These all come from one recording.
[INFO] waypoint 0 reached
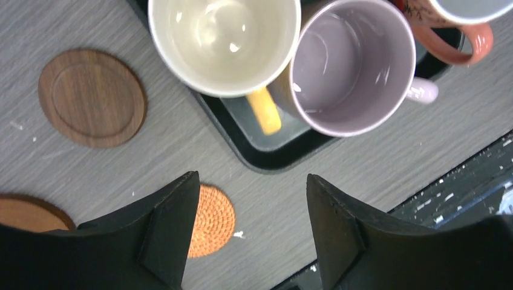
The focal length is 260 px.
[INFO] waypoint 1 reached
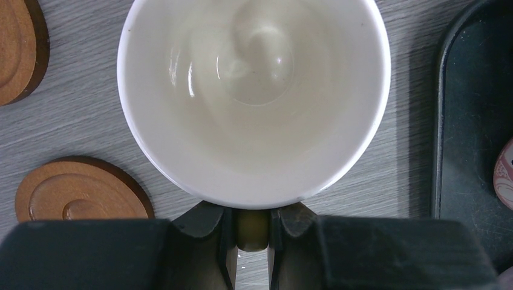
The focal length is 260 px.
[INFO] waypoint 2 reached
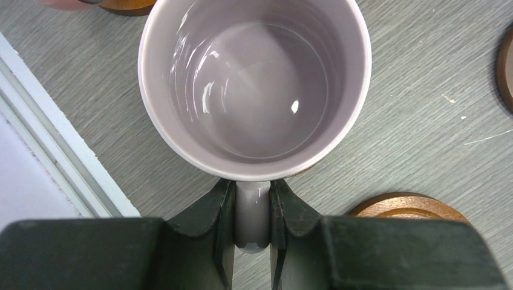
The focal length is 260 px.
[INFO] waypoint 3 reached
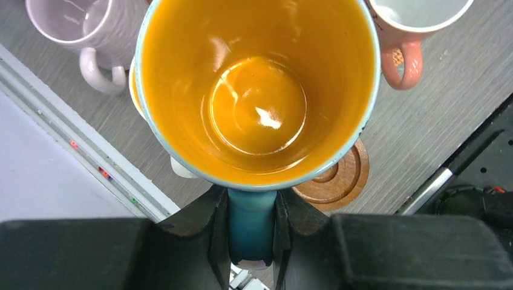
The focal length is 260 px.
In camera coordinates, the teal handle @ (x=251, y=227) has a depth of 0.106 m.
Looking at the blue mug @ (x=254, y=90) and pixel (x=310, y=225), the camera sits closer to pixel (x=310, y=225).
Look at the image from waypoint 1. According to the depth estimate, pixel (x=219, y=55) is 0.160 m from the camera.
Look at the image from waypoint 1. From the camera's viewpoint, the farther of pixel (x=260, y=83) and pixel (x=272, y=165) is pixel (x=260, y=83).
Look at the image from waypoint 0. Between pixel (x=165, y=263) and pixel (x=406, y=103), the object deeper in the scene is pixel (x=406, y=103).
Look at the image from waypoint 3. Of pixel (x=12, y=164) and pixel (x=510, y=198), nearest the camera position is pixel (x=510, y=198).
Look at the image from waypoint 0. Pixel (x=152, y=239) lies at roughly 0.084 m from the camera.
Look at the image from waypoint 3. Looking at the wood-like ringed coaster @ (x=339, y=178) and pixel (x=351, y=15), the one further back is the wood-like ringed coaster @ (x=339, y=178).
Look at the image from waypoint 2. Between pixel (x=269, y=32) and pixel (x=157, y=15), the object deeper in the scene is pixel (x=269, y=32).
